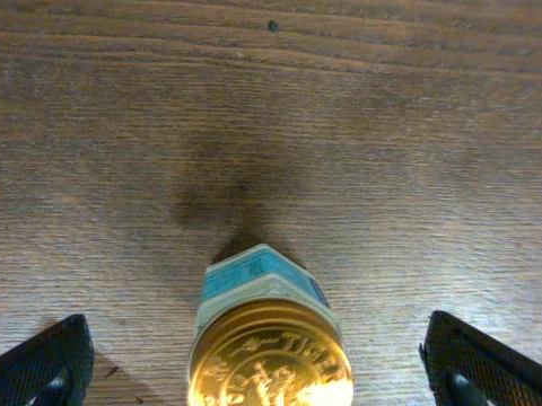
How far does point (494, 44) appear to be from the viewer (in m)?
0.13

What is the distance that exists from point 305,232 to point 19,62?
110 mm

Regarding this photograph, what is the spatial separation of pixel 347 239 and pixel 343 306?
2.6 centimetres

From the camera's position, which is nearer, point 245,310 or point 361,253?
point 245,310

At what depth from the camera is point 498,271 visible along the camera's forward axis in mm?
143

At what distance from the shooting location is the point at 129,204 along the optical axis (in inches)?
4.93

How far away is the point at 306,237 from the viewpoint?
0.13 meters

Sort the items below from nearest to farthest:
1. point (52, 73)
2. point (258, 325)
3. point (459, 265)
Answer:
point (258, 325)
point (52, 73)
point (459, 265)

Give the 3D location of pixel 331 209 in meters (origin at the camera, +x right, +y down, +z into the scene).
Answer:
(0.022, 0.002, 0.132)

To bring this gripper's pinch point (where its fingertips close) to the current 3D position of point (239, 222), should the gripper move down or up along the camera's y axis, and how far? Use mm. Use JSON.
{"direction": "up", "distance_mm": 27}

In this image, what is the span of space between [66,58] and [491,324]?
0.18 meters

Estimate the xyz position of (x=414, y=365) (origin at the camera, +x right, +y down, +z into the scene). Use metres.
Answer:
(0.058, 0.065, 0.147)

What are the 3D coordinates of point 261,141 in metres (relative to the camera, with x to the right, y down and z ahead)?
(-0.003, -0.021, 0.126)

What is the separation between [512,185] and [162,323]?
0.14m

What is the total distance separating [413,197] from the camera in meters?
0.13

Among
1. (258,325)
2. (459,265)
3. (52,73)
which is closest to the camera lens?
(258,325)

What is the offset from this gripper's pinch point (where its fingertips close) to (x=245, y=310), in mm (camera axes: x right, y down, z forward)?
(-3, -9, -9)

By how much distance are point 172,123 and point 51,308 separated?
0.261ft

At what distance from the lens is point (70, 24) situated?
0.11 meters

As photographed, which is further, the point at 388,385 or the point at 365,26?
the point at 388,385

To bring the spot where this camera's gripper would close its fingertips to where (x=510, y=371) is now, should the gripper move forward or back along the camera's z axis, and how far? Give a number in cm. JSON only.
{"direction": "back", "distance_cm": 3.0}

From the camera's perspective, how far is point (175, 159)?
0.407 ft

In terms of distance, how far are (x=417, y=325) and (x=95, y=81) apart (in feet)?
0.48

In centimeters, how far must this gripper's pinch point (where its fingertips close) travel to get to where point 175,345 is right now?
5.6

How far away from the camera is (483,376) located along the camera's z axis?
0.237ft

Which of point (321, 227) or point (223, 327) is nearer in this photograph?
point (223, 327)

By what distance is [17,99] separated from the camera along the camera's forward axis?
0.12 m
